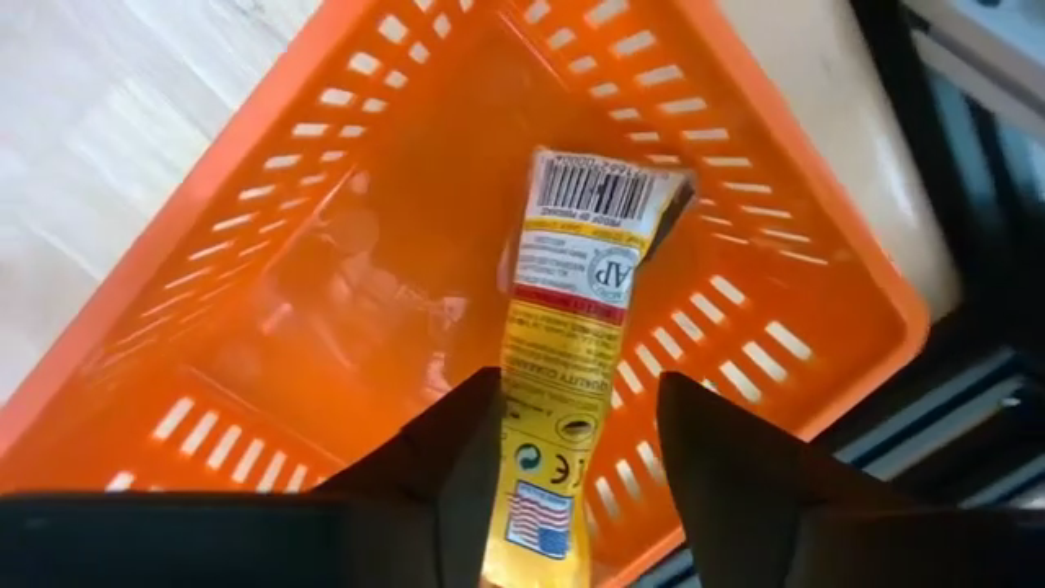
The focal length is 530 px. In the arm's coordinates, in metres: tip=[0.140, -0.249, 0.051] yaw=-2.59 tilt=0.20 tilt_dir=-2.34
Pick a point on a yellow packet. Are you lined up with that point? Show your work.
Yellow packet: pixel (575, 286)
Spot straight below the gripper: (575, 398)
Error right in the image ≈ -0.001 m
Error up in the image ≈ 0.024 m
Image right, in the arm's axes = (cos(yaw), sin(yaw)) = (cos(-2.59), sin(-2.59)) = (-0.852, -0.524)
Image up, in the arm's axes = (-sin(yaw), cos(yaw)) = (0.524, -0.852)
Move = error right × image right + error up × image up = -0.001 × (-0.852, -0.524) + 0.024 × (0.524, -0.852) = (0.013, -0.020) m
Target = tip + move = (0.140, -0.249) + (0.013, -0.020) = (0.153, -0.269) m
Length of the move = √(0.013² + (-0.020)²) = 0.024 m
Lined up (within 0.02 m)? 0.024 ≥ 0.02, so no
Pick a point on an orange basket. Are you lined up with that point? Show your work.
Orange basket: pixel (327, 245)
Spot straight below the gripper: (575, 398)
Error right in the image ≈ -0.056 m
Error up in the image ≈ 0.023 m
Image right, in the arm's axes = (cos(yaw), sin(yaw)) = (cos(-2.59), sin(-2.59)) = (-0.852, -0.524)
Image up, in the arm's axes = (-sin(yaw), cos(yaw)) = (0.524, -0.852)
Move = error right × image right + error up × image up = -0.056 × (-0.852, -0.524) + 0.023 × (0.524, -0.852) = (0.060, 0.010) m
Target = tip + move = (0.140, -0.249) + (0.060, 0.010) = (0.200, -0.239) m
Length of the move = √(0.060² + 0.010²) = 0.061 m
Lined up (within 0.02 m)? 0.061 ≥ 0.02, so no
